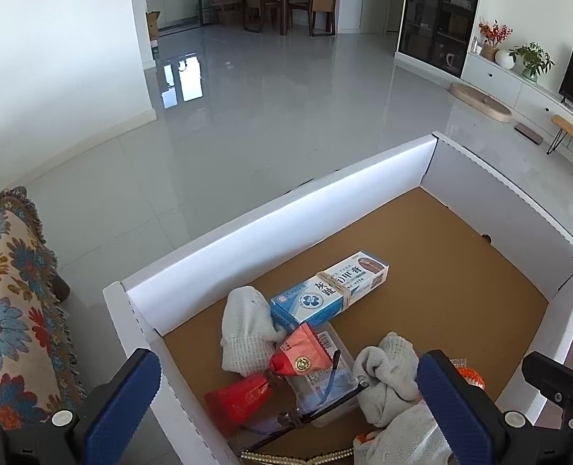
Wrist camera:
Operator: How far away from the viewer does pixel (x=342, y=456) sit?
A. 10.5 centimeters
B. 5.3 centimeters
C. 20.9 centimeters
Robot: C
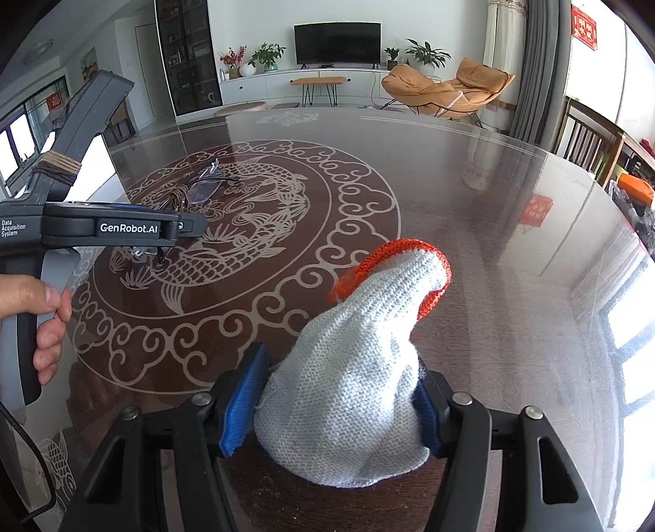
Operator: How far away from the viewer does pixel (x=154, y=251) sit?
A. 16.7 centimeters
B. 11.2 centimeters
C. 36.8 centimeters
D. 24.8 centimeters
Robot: A
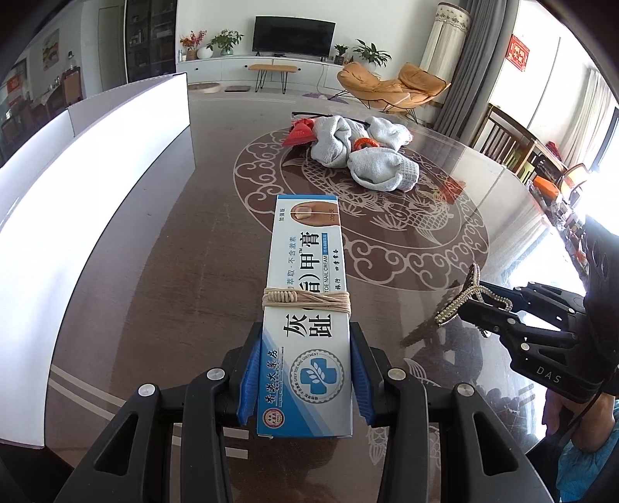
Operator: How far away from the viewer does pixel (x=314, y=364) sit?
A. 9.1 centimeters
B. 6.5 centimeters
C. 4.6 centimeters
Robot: A
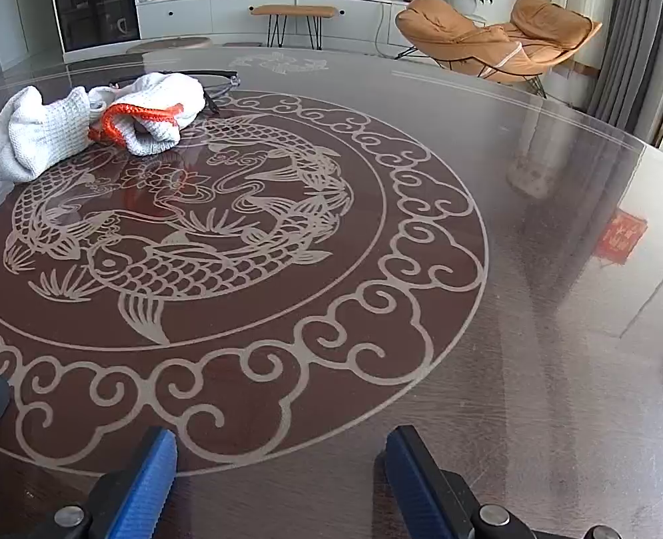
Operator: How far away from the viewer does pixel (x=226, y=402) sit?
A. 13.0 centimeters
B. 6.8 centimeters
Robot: A
